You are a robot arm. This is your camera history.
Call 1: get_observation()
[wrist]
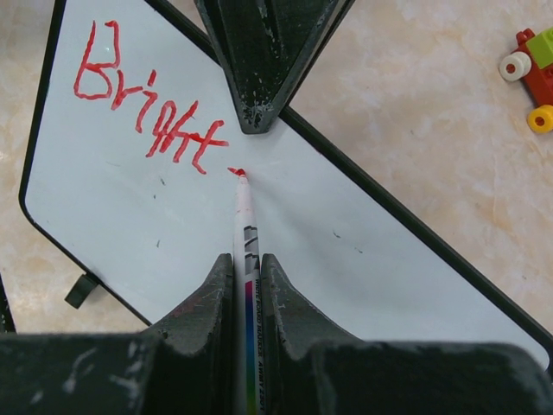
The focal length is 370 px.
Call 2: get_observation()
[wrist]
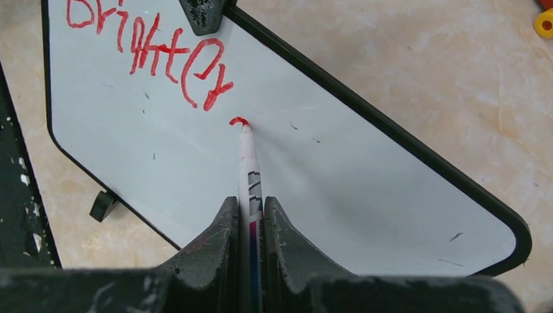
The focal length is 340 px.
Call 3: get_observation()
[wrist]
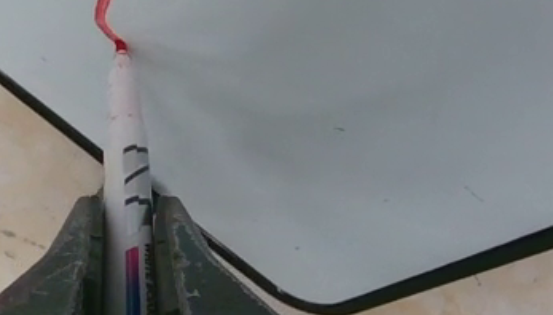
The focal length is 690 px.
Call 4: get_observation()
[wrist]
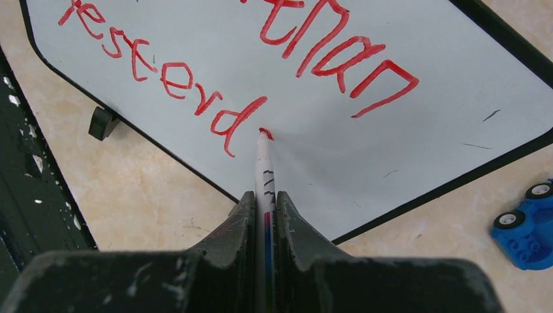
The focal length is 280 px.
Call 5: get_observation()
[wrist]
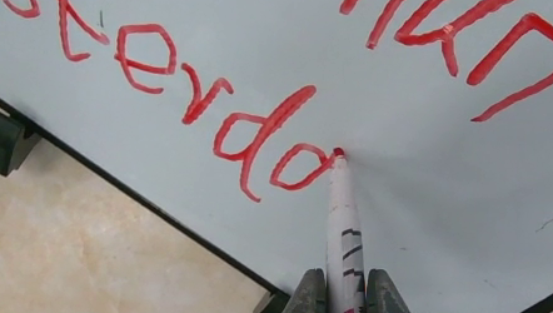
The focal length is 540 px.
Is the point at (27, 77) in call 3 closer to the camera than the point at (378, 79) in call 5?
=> no
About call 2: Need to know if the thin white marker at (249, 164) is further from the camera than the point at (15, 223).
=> no
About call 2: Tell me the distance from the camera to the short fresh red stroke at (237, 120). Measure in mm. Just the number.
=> 186
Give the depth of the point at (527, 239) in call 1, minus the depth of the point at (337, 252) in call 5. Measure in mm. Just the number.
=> 254
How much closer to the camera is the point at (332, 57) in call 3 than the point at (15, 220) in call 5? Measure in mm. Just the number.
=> 130
